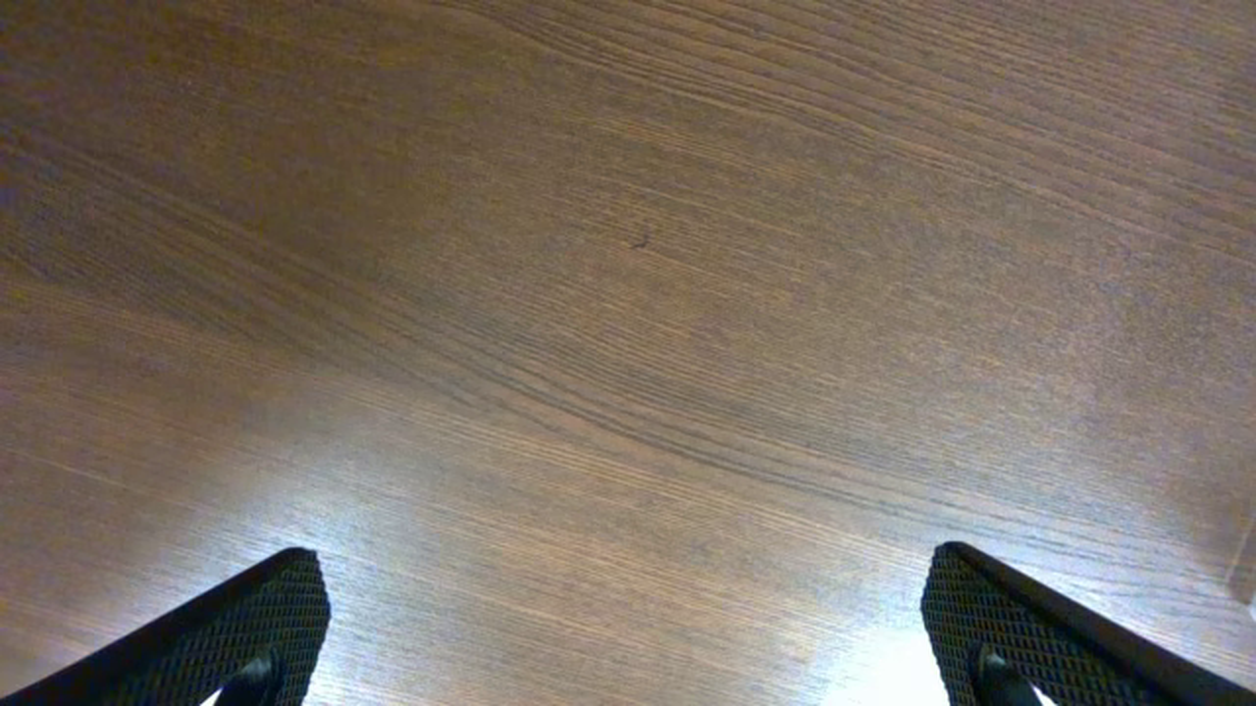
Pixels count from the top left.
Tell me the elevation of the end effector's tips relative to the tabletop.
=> 216 mm
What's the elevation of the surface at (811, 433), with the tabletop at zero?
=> 0 mm
